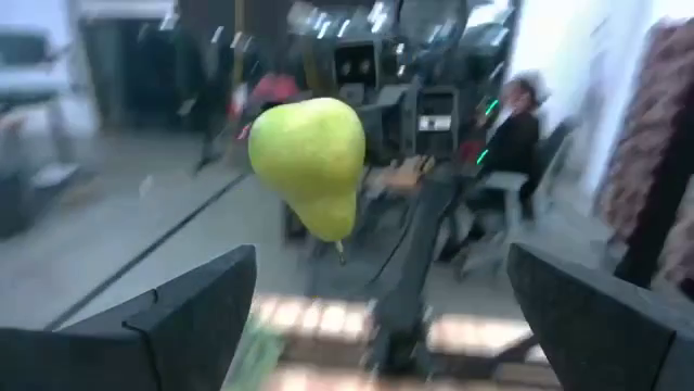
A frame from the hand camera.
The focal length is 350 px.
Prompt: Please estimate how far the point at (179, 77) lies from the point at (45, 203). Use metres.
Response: 2.14 m.

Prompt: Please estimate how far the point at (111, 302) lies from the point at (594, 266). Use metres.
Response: 3.34 m.

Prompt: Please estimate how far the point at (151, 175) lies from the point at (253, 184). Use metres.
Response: 1.26 m.

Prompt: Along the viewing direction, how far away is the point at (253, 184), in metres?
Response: 4.09 m.

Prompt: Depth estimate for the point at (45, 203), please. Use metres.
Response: 3.20 m.

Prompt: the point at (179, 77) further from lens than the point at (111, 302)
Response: Yes.

